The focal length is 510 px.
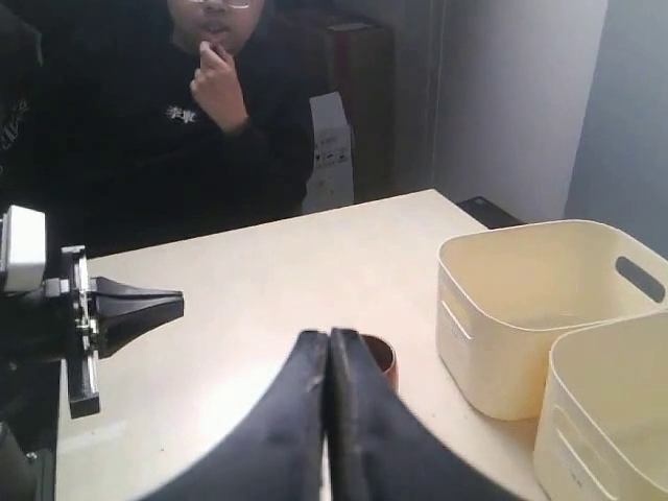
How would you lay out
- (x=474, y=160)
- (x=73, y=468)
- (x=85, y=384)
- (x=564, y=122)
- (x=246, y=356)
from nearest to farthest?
1. (x=85, y=384)
2. (x=73, y=468)
3. (x=246, y=356)
4. (x=564, y=122)
5. (x=474, y=160)

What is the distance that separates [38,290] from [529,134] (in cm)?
123.9

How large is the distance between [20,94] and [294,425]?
1128 mm

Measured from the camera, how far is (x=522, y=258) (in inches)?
26.03

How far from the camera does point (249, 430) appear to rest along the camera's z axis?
76 mm

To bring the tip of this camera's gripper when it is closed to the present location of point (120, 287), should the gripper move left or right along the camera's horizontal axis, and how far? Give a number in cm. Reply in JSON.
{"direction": "left", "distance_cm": 17.7}

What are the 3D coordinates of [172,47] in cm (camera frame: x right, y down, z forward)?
(-31.0, -35.1, 100.3)

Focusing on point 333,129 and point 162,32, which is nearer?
point 162,32

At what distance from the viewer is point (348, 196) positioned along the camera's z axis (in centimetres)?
194.7

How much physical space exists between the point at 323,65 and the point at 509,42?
88.9cm

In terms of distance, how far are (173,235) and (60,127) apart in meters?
0.29

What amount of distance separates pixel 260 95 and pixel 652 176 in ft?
2.40

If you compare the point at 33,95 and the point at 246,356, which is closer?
the point at 246,356

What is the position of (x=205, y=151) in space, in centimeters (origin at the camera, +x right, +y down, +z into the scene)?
(-25.3, -15.3, 102.3)

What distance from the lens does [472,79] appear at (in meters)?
1.54

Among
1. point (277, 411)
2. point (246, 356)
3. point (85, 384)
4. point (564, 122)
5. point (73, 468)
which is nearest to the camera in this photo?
point (277, 411)

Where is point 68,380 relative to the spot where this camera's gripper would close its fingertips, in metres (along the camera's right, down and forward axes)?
(-0.190, 0.077, 0.253)

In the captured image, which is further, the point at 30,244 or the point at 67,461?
the point at 67,461

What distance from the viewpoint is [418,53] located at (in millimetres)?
1816

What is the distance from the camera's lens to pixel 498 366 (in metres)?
0.52

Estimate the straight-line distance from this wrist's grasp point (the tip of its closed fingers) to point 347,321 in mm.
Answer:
610

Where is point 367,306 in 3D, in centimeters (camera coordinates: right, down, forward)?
(5.1, 11.4, 75.2)

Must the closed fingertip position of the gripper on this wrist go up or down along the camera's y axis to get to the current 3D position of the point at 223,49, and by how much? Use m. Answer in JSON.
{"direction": "up", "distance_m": 0.362}

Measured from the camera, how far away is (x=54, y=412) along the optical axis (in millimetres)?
577

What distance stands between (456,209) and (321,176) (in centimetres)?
89.4

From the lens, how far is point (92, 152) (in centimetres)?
100.8

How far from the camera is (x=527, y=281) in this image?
679mm
